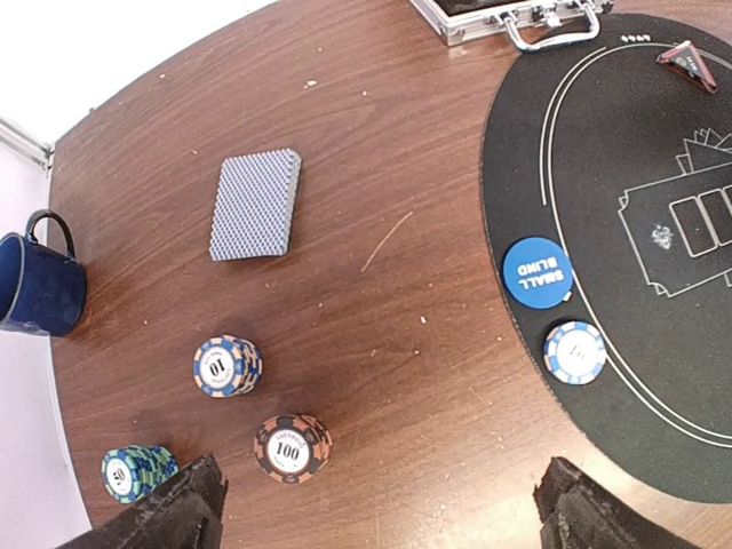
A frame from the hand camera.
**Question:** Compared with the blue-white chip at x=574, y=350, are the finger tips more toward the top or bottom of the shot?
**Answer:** Bottom

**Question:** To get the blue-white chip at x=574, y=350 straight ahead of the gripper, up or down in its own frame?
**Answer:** down

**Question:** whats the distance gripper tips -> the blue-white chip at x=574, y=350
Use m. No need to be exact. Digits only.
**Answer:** 0.18

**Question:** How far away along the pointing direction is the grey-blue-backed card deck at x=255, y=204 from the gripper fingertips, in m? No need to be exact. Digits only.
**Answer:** 0.21

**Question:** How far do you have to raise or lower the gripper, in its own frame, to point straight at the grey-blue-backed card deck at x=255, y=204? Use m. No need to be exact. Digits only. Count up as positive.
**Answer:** 0.03

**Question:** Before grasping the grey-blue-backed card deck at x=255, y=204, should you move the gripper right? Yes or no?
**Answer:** No

